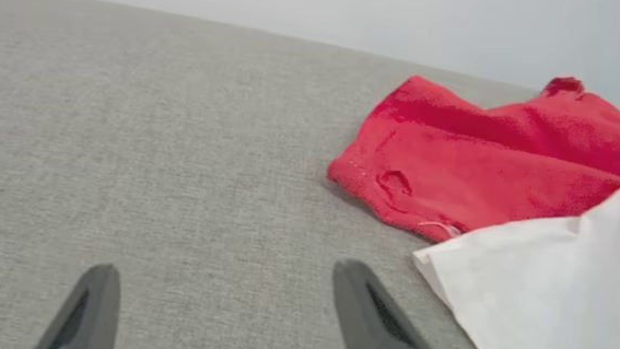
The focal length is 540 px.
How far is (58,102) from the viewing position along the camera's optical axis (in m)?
0.289

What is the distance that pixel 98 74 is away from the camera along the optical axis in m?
0.322

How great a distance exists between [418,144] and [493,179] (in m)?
0.040

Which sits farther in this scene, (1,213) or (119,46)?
(119,46)

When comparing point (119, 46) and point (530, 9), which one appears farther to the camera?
point (530, 9)

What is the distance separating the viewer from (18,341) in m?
0.173

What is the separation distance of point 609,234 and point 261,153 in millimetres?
160

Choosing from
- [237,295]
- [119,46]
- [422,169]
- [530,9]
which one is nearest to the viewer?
[237,295]

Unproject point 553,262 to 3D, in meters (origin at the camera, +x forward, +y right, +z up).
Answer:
(0.231, 0.098, -0.036)

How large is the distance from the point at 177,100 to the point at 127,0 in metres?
0.315

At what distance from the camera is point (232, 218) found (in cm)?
24.3

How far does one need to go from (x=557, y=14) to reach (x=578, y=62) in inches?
2.62

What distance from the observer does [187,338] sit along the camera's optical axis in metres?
0.191

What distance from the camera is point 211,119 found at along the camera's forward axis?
11.99 inches

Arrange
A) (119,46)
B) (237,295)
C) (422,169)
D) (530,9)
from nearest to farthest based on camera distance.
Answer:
1. (237,295)
2. (422,169)
3. (119,46)
4. (530,9)

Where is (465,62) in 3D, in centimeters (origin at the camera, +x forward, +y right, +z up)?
(62.5, 16.7, 12.2)

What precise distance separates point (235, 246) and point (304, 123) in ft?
0.378

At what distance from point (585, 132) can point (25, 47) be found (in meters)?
0.336

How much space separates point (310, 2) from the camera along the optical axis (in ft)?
1.896

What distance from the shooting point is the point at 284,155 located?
0.955ft

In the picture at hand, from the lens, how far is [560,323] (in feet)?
0.703

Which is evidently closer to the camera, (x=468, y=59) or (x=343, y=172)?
(x=343, y=172)

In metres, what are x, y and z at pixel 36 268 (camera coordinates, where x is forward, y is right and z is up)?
(0.197, -0.107, -0.037)
